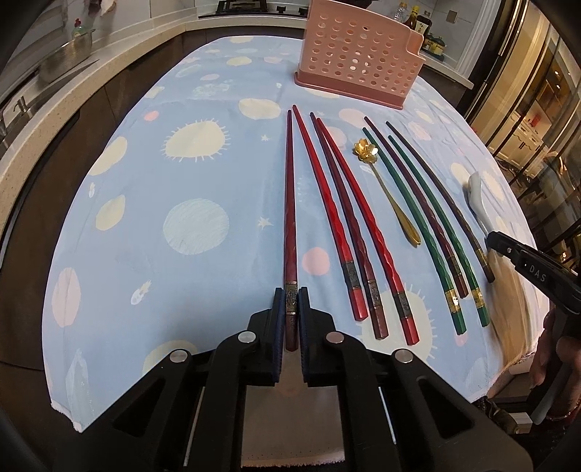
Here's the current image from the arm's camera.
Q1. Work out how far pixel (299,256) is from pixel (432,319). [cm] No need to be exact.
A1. Roughly 11cm.

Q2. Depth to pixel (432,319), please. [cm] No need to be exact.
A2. Roughly 14cm.

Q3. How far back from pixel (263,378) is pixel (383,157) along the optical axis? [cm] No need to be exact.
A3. Roughly 15cm.

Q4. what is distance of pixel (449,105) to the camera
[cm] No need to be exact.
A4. Roughly 41cm.

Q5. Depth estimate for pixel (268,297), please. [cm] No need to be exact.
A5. Roughly 13cm.

